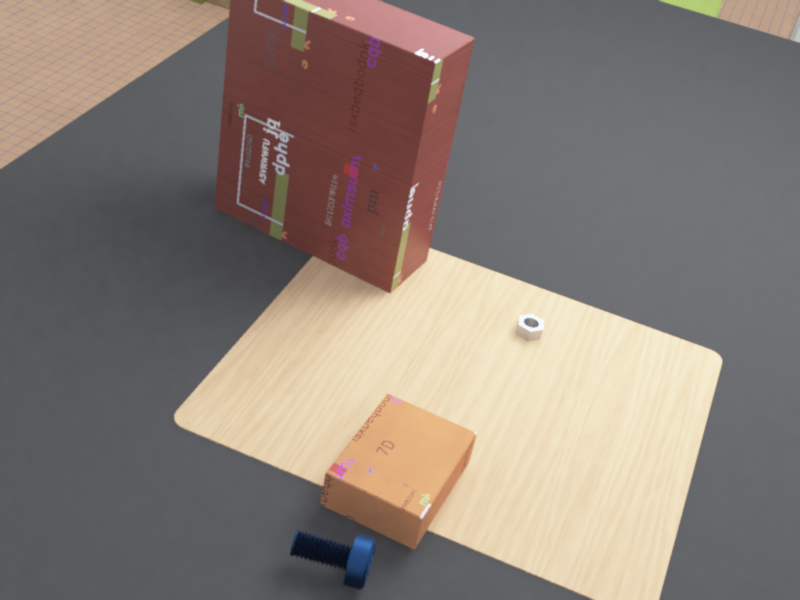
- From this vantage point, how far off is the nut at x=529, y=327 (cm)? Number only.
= 87.0
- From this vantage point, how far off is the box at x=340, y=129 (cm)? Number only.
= 84.1
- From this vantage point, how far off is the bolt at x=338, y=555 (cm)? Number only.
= 65.4
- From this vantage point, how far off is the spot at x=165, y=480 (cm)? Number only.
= 70.4
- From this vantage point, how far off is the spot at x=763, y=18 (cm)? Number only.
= 381.3
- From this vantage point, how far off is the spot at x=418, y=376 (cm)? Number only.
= 81.9
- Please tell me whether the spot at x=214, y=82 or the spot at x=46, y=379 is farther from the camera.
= spot at x=214, y=82
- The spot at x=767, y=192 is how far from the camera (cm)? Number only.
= 112.7
